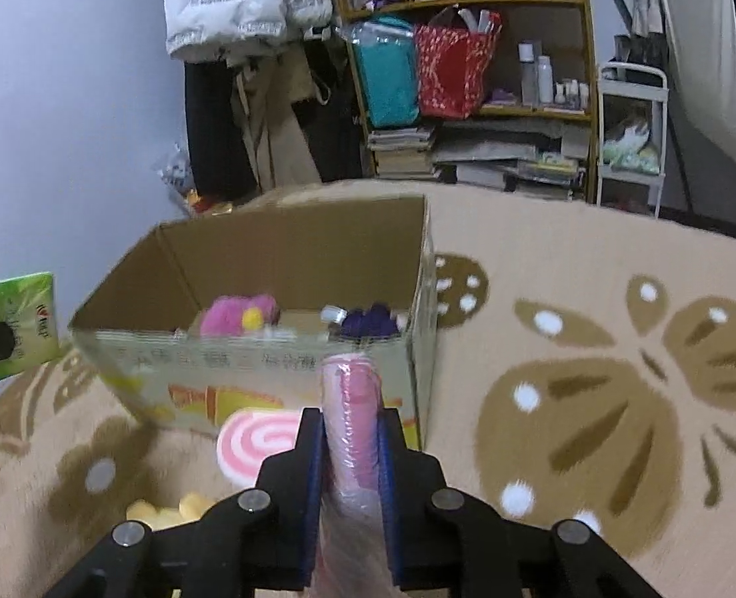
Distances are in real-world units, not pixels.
Please determine how far apart the spot at pixel (639, 207) and the spot at pixel (389, 147) are.
=> 817 millimetres
From the camera's point of view, is the spot at pixel (639, 207) more than 2300 millimetres away? (yes/no)
=> no
Of the spot at pixel (56, 189) and the pink wrapped pack seen at (355, 475), which sits deeper in the scene?
=> the spot at pixel (56, 189)
